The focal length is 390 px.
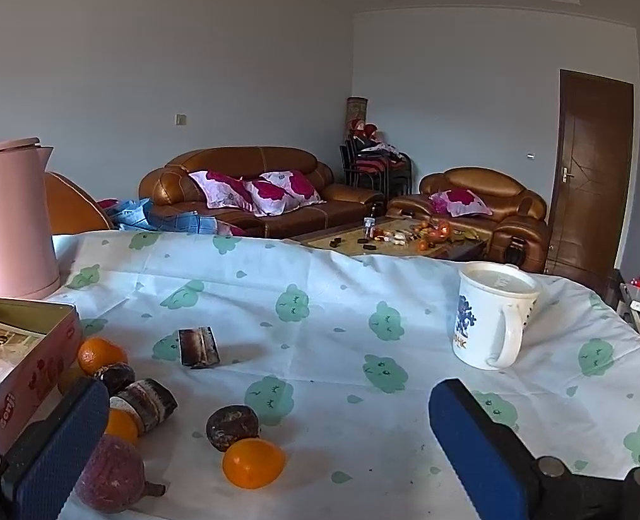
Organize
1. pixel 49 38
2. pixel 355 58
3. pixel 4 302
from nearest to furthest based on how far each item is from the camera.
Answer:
pixel 4 302, pixel 49 38, pixel 355 58

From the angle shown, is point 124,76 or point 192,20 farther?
point 192,20

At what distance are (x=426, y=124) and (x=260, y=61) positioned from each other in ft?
6.61

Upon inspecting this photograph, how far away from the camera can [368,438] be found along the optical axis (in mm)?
280

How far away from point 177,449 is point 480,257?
2.46m

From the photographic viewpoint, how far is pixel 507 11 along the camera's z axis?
333.7 centimetres

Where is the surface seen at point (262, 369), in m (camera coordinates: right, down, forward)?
(-0.055, 0.106, 0.363)

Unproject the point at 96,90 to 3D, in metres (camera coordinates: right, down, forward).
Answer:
(-1.535, -1.224, 2.213)

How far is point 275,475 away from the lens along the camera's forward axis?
8.71 inches

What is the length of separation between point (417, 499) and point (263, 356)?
215 mm

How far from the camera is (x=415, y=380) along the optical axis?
360 millimetres

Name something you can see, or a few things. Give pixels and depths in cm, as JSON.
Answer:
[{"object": "table", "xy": [389, 466], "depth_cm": 25.2}]

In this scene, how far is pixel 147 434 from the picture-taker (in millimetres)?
253

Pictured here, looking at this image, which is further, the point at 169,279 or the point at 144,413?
the point at 169,279

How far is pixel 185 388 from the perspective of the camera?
316 millimetres

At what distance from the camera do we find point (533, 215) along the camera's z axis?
10.901 feet

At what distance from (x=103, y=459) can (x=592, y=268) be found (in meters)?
4.53

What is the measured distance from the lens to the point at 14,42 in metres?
1.61
